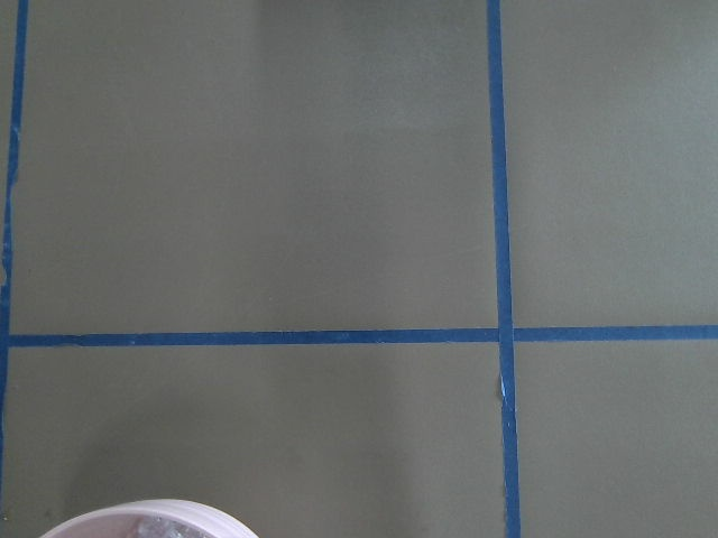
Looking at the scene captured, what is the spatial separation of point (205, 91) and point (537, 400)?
355 millimetres

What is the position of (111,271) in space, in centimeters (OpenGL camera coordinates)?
(-20.2, -0.4, -42.0)

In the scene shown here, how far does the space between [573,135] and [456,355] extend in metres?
0.19

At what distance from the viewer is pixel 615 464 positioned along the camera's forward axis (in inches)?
14.44

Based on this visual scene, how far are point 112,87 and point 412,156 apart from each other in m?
0.26

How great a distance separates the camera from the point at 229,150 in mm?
419

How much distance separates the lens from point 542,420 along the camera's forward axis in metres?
0.38

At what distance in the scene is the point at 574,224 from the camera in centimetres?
38.5

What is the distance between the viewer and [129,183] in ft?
1.40

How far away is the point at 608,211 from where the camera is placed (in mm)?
383

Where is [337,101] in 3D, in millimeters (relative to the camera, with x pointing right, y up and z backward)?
(-19, 132, -413)

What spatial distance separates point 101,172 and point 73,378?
6.67 inches

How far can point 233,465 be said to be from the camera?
1.296 ft

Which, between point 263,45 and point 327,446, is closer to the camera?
point 327,446

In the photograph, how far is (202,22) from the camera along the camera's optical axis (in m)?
0.43

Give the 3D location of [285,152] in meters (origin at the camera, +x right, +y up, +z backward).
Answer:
(-0.060, 0.091, -0.414)

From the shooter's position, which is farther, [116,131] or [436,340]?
[116,131]

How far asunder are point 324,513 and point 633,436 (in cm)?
22.9

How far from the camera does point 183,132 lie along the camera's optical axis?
42.5cm

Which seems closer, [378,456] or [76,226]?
[378,456]

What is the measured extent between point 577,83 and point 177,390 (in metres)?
0.39
